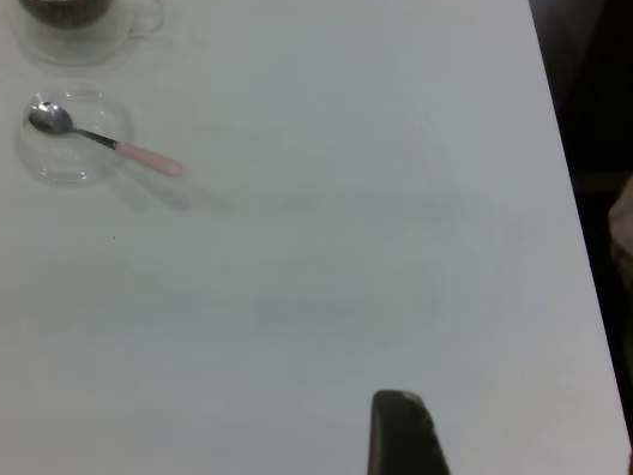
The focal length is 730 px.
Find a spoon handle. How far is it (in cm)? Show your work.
Pixel: (166, 164)
Endpoints: (83, 130), (182, 172)
Span in pixels = √((182 − 83)² + (172 − 130)²) = 108 px
Real span ≈ 8.6 cm
Depth = focal length × real span / span in pixels = 730 × 8.6 / 108 = 58.1 cm
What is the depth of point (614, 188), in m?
0.69
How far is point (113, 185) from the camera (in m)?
0.54
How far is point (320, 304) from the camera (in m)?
0.50
